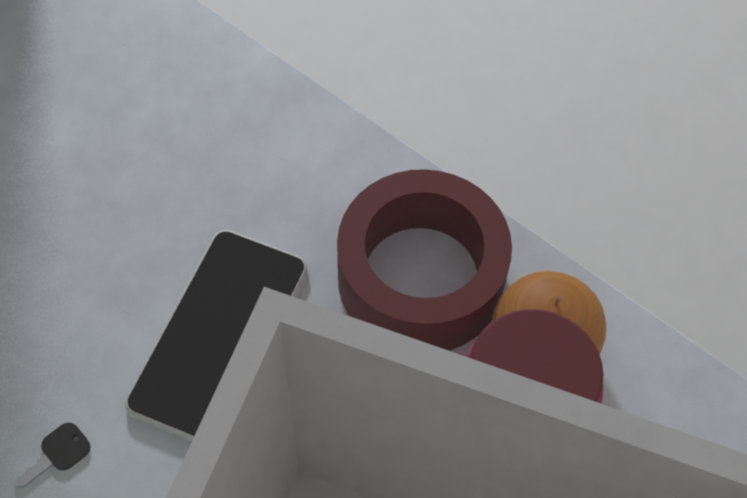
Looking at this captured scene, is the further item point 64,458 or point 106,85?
point 106,85

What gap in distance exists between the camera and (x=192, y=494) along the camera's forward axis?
0.53 m

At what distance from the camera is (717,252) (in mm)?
1751

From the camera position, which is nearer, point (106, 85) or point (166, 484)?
point (166, 484)

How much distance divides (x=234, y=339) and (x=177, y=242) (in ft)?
0.28

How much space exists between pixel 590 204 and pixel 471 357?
3.824 ft

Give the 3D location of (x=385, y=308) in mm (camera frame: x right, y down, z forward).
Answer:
(7, 37, 761)

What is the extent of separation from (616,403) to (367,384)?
249mm

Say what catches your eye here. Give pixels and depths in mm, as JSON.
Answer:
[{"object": "key", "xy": [57, 452], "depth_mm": 760}]

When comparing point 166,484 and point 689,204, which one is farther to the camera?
point 689,204

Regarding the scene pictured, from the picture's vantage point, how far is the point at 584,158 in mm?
1822

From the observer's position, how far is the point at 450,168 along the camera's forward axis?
1.81m

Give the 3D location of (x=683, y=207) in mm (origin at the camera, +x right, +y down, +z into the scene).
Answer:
(447, -60, 1785)

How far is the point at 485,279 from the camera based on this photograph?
30.36 inches

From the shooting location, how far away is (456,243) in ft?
2.75

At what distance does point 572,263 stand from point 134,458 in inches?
12.33

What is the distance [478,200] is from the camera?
0.80m

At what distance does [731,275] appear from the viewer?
1733 millimetres
